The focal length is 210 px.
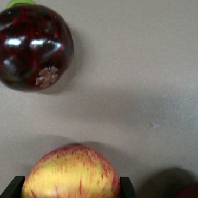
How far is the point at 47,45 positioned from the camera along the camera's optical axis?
12.8cm

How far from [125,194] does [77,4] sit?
0.150 m

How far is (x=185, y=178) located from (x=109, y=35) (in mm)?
145

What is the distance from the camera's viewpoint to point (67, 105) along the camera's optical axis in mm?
180

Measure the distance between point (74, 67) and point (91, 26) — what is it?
0.037m

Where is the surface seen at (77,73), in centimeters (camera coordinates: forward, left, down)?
(18.0, 1.8, -2.1)

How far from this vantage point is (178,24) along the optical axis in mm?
184

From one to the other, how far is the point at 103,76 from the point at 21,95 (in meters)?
0.073

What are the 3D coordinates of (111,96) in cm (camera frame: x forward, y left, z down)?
(18.3, -1.1, -0.2)

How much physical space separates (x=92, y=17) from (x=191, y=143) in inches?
5.49

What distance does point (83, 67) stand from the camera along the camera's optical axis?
180mm

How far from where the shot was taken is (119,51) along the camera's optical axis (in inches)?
7.15

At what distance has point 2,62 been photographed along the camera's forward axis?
127 mm

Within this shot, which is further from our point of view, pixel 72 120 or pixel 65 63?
pixel 72 120

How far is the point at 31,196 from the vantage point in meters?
0.119

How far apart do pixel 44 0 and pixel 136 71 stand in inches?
3.82

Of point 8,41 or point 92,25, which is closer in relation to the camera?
point 8,41

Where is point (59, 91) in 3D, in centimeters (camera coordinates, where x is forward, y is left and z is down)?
(17.9, 3.4, -0.7)

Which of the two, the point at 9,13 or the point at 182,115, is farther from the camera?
the point at 182,115

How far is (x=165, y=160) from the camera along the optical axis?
188mm

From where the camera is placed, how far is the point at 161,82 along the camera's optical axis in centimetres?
18.5
